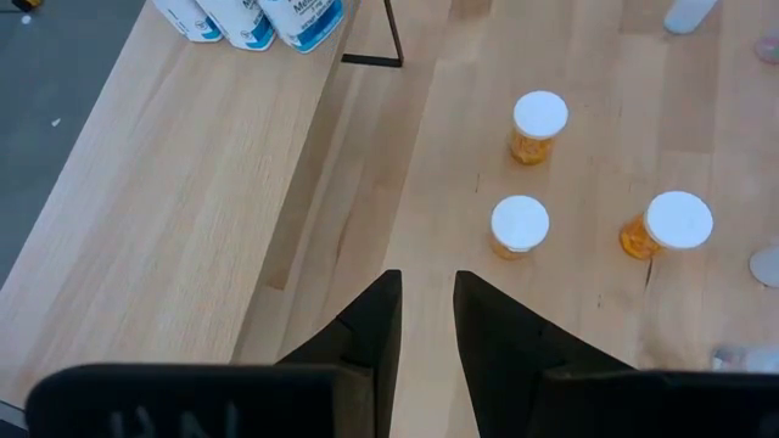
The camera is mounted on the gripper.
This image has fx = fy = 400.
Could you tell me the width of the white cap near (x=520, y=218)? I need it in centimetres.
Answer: 4.4 centimetres wide.
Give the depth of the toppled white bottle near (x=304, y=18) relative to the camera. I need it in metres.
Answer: Roughly 0.277 metres from the viewpoint.
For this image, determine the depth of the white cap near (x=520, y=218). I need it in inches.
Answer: Maybe 12.6 inches.
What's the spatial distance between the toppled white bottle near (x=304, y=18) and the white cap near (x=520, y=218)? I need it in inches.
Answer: I get 8.7 inches.
